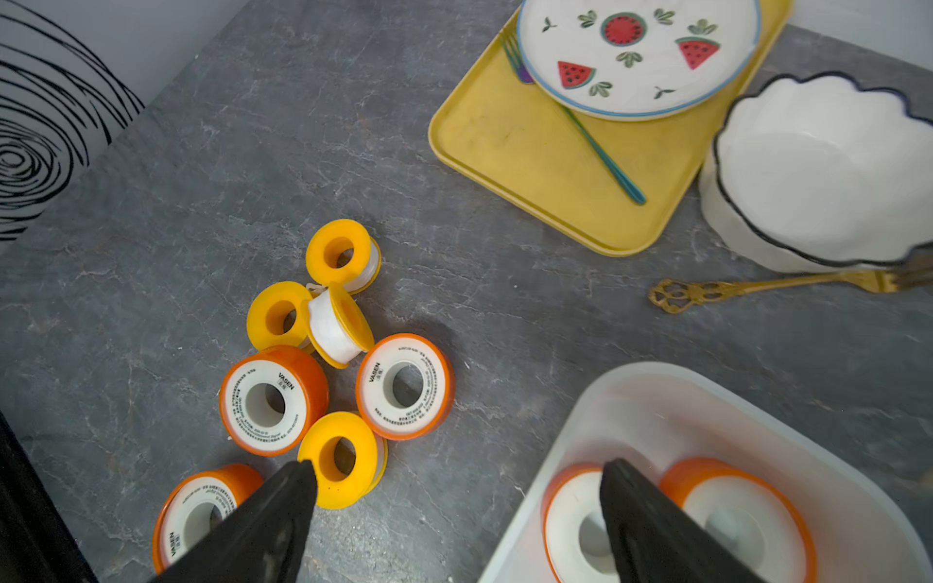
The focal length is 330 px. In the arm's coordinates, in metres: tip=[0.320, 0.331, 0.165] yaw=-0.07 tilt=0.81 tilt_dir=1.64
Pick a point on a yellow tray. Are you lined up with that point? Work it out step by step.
Yellow tray: at (530, 150)
Where the gripper would land if lowered vertically: (490, 439)
Offset right in the image: about 0.045 m
Offset up in the image: about 0.230 m
Image right, in the arm's axes = (cos(yaw), sin(yaw)) = (cos(-0.07), sin(-0.07)) = (0.998, -0.070)
Image up, in the arm's axes = (-sin(yaw), cos(yaw)) = (0.070, 0.998)
Move = offset right * image right + offset up * image up = 0.045 * (0.998, -0.070) + 0.230 * (0.070, 0.998) = (0.061, 0.226) m
Goal = tip + move = (0.320, 0.331) + (0.061, 0.226) = (0.381, 0.557) m
Distance to move = sqrt(0.061^2 + 0.226^2) = 0.234 m
Lined up (within 0.02 m)? 0.234 >= 0.02, so no
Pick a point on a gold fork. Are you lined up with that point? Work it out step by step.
Gold fork: at (757, 288)
Where the gripper would land if lowered vertically: (490, 439)
Offset right in the image: about 0.198 m
Offset up in the image: about 0.098 m
Image right, in the arm's axes = (cos(yaw), sin(yaw)) = (cos(-0.07), sin(-0.07)) = (0.998, -0.070)
Image up, in the arm's axes = (-sin(yaw), cos(yaw)) = (0.070, 0.998)
Move = offset right * image right + offset up * image up = 0.198 * (0.998, -0.070) + 0.098 * (0.070, 0.998) = (0.204, 0.084) m
Goal = tip + move = (0.320, 0.331) + (0.204, 0.084) = (0.524, 0.415) m
Distance to move = sqrt(0.204^2 + 0.084^2) = 0.221 m
Lined up (within 0.02 m)? 0.221 >= 0.02, so no
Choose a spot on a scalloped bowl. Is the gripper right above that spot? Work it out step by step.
Scalloped bowl: at (818, 176)
Where the gripper would land if lowered vertically: (490, 439)
Offset right in the image: about 0.254 m
Offset up in the image: about 0.176 m
Image right, in the arm's axes = (cos(yaw), sin(yaw)) = (cos(-0.07), sin(-0.07)) = (0.998, -0.070)
Image up, in the arm's axes = (-sin(yaw), cos(yaw)) = (0.070, 0.998)
Move = offset right * image right + offset up * image up = 0.254 * (0.998, -0.070) + 0.176 * (0.070, 0.998) = (0.266, 0.158) m
Goal = tip + move = (0.320, 0.331) + (0.266, 0.158) = (0.586, 0.489) m
Distance to move = sqrt(0.266^2 + 0.158^2) = 0.309 m
Lined up (within 0.02 m)? 0.309 >= 0.02, so no
